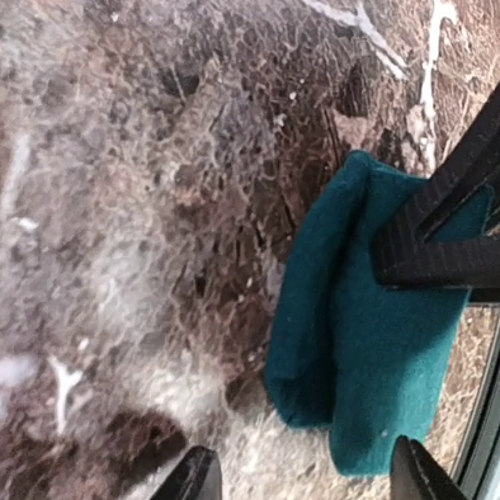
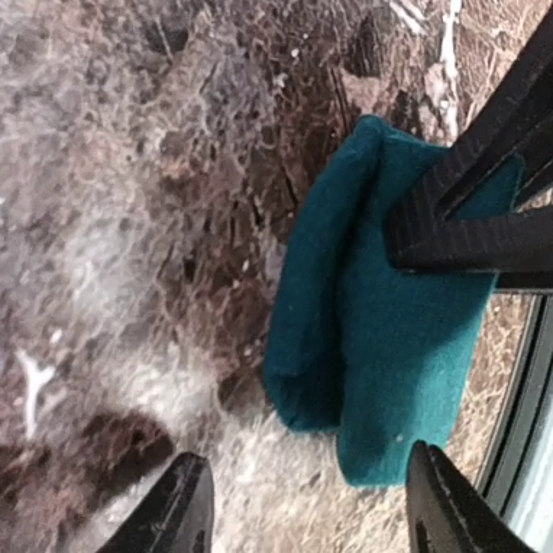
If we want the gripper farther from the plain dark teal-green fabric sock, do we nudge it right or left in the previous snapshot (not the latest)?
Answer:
left
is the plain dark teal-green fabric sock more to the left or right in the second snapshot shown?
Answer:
right
